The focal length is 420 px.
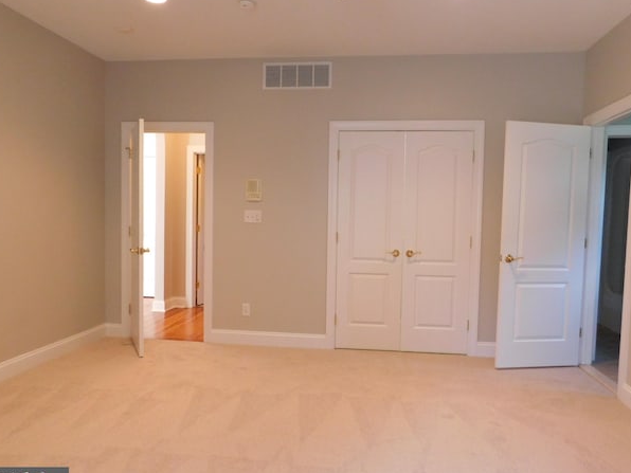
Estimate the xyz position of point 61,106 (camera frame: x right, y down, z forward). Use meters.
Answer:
(-2.19, -1.13, 3.73)

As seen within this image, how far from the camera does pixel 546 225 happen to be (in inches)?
139

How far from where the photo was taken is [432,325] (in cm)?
396

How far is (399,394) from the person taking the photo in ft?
9.96

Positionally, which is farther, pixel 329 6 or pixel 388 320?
pixel 388 320

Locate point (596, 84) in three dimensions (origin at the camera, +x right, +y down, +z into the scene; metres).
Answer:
(2.35, -1.27, 3.49)

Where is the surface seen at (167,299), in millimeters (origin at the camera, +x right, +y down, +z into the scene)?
(-1944, 839, 5617)

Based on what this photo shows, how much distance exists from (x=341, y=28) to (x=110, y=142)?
8.41 feet

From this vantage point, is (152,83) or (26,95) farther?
(152,83)

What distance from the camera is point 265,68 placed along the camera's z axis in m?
4.05

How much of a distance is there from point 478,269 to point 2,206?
390 cm

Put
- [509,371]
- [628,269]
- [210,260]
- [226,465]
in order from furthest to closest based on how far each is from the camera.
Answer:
[210,260], [509,371], [628,269], [226,465]

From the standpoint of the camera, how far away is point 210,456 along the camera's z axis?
2226 mm

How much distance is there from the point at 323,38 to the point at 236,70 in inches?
38.5

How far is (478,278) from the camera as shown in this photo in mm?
3861

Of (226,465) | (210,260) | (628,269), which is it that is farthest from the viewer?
(210,260)

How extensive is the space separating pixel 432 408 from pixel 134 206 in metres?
3.01

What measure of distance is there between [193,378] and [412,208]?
2.38m

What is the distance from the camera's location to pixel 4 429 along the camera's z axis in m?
2.48

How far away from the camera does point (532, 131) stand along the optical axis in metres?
3.47

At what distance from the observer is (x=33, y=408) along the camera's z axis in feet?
8.99

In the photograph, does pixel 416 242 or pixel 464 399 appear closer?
pixel 464 399

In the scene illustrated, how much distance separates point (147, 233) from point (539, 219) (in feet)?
16.5
